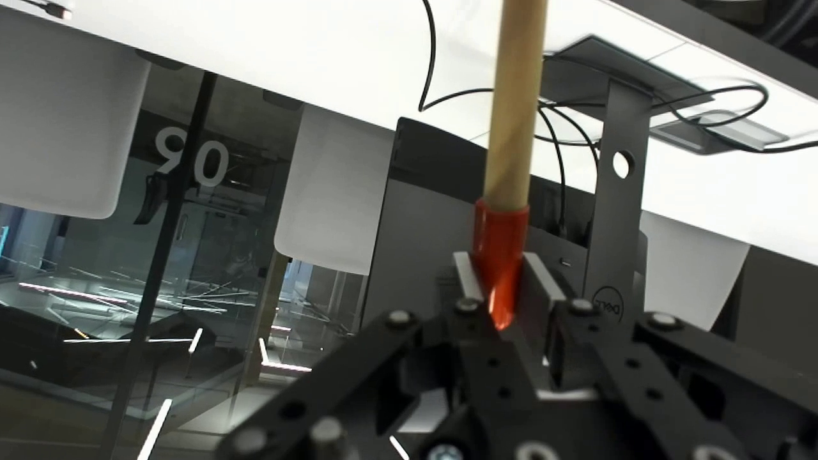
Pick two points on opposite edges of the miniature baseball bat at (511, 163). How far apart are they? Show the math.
True size ≈ 1.5 cm
Edges: (485, 161), (530, 165)
Size in pixels = sqrt((530 - 485)^2 + (165 - 161)^2) = 45 px
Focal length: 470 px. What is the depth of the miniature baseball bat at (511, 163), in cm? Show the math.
Distance from the camera = focal length * true size / size in pixels = 470 * 1.5 / 45 = 15.7 cm
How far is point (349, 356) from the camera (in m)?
0.104
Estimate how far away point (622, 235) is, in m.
0.636
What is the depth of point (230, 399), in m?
5.125
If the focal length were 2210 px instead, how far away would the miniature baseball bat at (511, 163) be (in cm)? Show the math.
Distance from the camera = focal length * true size / size in pixels = 2210 * 1.5 / 45 = 73.7 cm
